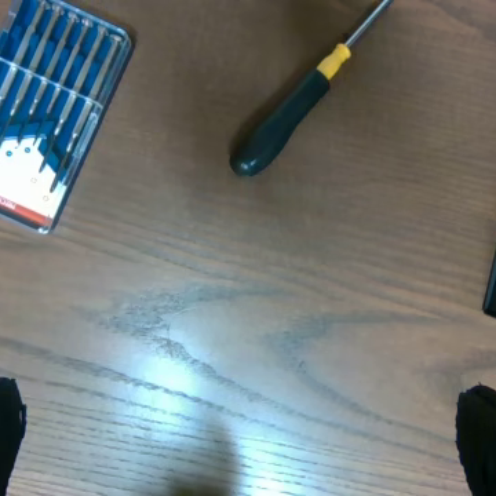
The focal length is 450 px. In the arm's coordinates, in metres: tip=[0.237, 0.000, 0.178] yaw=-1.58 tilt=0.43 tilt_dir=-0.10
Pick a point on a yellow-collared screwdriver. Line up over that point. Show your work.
Yellow-collared screwdriver: pixel (259, 150)
Where the gripper would land: (228, 292)
Gap right in the picture ≈ 0.017 m
Gap up in the picture ≈ 0.085 m
Picture right, in the arm's axes = (cos(yaw), sin(yaw)) = (cos(-1.58), sin(-1.58)) = (-0.009, -1.000)
Picture up, in the arm's axes = (-sin(yaw), cos(yaw)) = (1.000, -0.009)
Move = gap right × picture right + gap up × picture up = 0.017 × (-0.009, -1.000) + 0.085 × (1.000, -0.009) = (0.085, -0.018) m
Target = tip + move = (0.237, 0.000) + (0.085, -0.018) = (0.322, -0.018) m
Length of the move = √(0.085² + (-0.018)²) = 0.087 m
Already lined up (within 0.02 m)? 0.087 ≥ 0.02, so no
